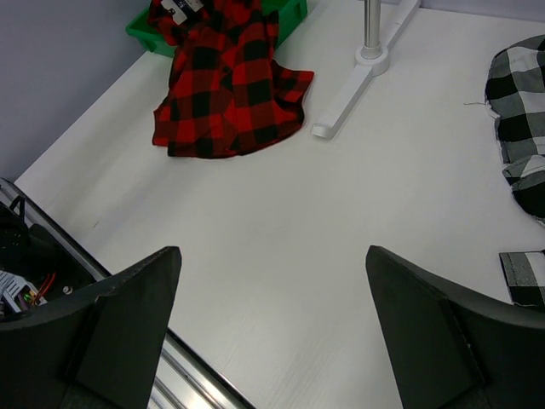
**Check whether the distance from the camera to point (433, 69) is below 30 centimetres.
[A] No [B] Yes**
[A] No

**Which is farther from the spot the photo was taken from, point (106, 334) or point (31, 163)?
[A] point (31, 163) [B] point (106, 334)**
[A] point (31, 163)

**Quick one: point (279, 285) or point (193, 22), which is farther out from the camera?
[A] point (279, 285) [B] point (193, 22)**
[B] point (193, 22)

